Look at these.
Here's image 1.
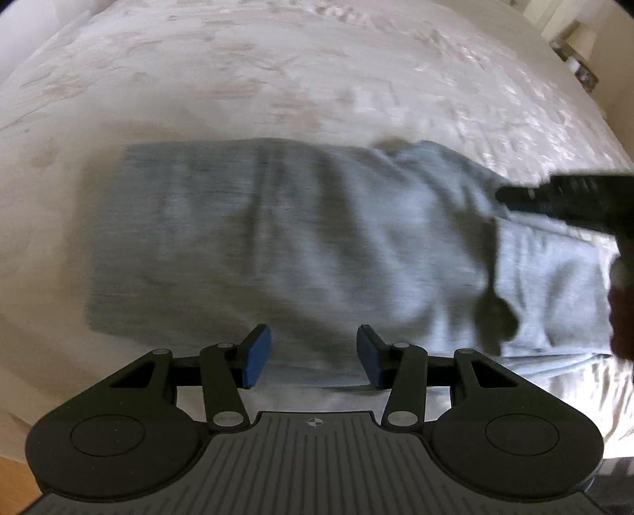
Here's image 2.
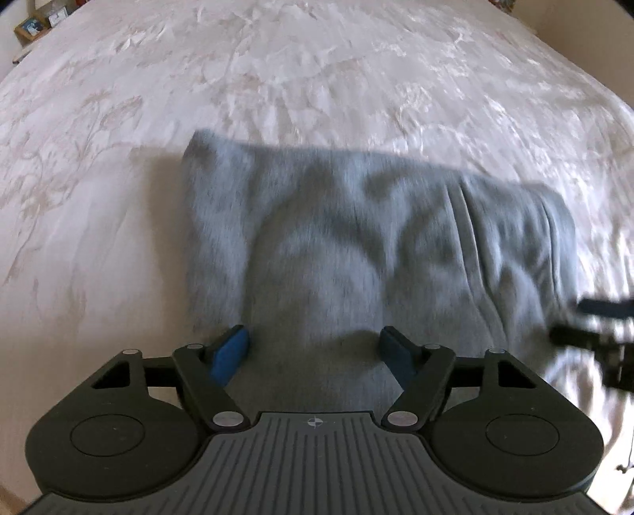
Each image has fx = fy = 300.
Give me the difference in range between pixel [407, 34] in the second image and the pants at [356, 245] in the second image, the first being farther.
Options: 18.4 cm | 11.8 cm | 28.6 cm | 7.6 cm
18.4 cm
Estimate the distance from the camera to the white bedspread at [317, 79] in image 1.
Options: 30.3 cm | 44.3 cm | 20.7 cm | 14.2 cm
30.3 cm
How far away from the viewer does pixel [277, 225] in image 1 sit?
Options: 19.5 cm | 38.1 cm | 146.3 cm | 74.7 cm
19.5 cm
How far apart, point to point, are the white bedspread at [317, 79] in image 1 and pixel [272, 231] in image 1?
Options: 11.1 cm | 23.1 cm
23.1 cm
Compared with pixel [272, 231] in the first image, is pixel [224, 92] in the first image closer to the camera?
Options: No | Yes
No
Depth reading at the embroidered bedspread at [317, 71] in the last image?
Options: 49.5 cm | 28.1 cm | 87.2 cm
28.1 cm
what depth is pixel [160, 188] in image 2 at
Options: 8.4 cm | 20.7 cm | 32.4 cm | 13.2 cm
20.7 cm
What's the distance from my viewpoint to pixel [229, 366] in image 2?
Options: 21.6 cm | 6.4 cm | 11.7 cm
11.7 cm
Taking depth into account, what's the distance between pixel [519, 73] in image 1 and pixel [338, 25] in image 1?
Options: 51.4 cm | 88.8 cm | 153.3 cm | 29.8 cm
51.4 cm
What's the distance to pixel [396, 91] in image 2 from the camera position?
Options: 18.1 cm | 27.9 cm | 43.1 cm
27.9 cm
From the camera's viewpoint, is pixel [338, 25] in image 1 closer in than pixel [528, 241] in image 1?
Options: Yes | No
No
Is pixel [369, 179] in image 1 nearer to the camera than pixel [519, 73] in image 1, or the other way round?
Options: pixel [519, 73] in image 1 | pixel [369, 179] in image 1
pixel [369, 179] in image 1
